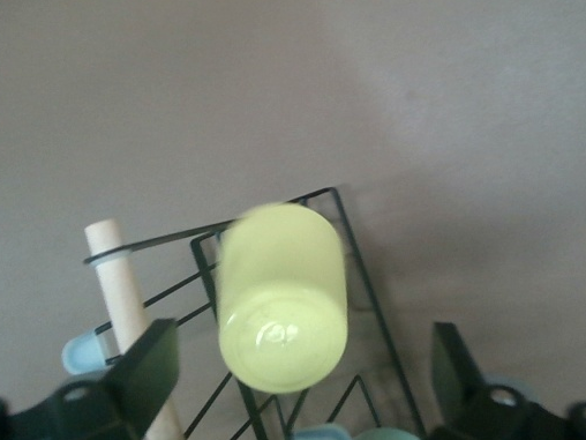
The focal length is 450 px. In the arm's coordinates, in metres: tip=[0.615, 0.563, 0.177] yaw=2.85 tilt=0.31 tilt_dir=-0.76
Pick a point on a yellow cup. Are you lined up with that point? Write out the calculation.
Yellow cup: at (284, 296)
Where the gripper would land: (309, 333)
Error right in the image ≈ -0.007 m
Error up in the image ≈ 0.015 m
Image right, in the arm's axes = (cos(yaw), sin(yaw)) = (cos(2.85), sin(2.85)) = (-0.958, 0.287)
Image up, in the arm's axes = (-sin(yaw), cos(yaw)) = (-0.287, -0.958)
Move = error right × image right + error up × image up = -0.007 × (-0.958, 0.287) + 0.015 × (-0.287, -0.958) = (0.002, -0.016) m
New position = tip + move = (0.615, 0.563) + (0.002, -0.016) = (0.617, 0.547) m
Length of the move = √(0.002² + (-0.016)²) = 0.016 m
Lined up (within 0.02 m)? 0.016 < 0.02, so yes
